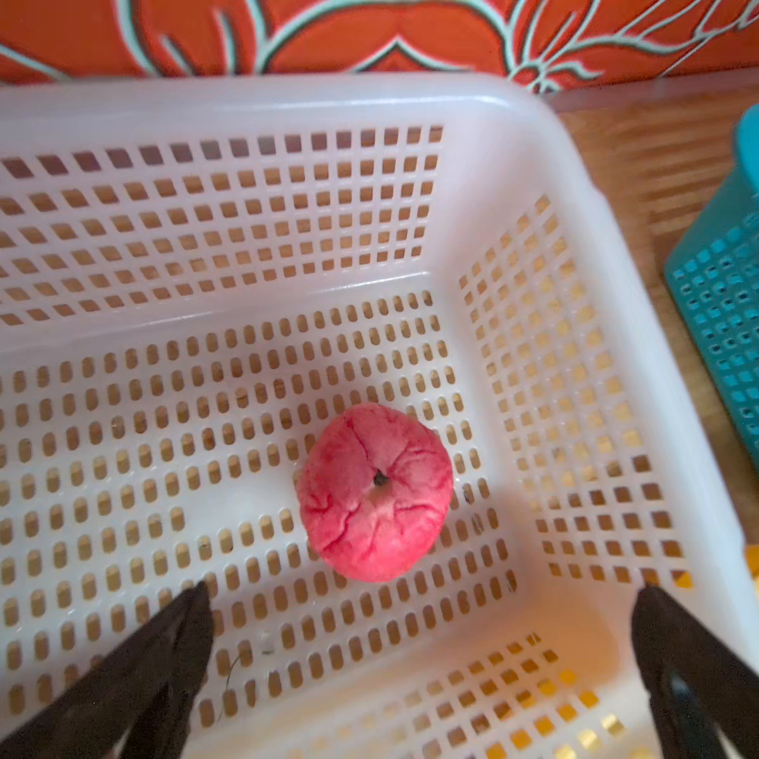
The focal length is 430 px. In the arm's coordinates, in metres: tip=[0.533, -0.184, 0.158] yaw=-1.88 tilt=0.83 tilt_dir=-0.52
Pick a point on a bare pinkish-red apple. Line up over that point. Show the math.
Bare pinkish-red apple: at (375, 486)
Going straight down, the gripper lands at: (381, 573)
Offset right in the image ≈ -0.004 m
Offset up in the image ≈ 0.029 m
Image right, in the arm's axes = (cos(yaw), sin(yaw)) = (cos(-1.88), sin(-1.88)) = (-0.304, -0.953)
Image up, in the arm's axes = (-sin(yaw), cos(yaw)) = (0.953, -0.304)
Move = offset right × image right + offset up × image up = -0.004 × (-0.304, -0.953) + 0.029 × (0.953, -0.304) = (0.029, -0.005) m
Target = tip + move = (0.533, -0.184) + (0.029, -0.005) = (0.562, -0.189) m
Distance to move = √(0.029² + (-0.005)²) = 0.029 m
Lined up before the move (within 0.02 m)? 0.029 ≥ 0.02, so no
